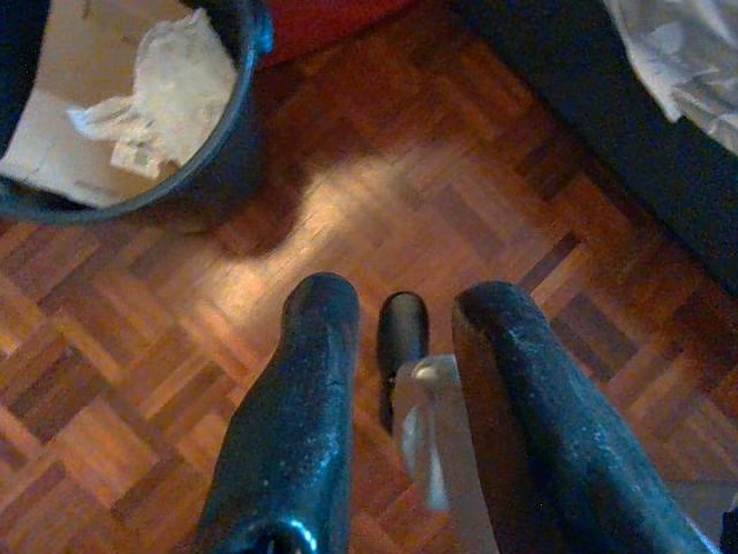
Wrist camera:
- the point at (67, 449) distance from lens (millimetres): 652
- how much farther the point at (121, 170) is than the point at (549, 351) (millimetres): 437
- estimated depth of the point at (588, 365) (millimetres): 680
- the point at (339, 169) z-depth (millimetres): 675
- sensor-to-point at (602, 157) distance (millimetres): 656
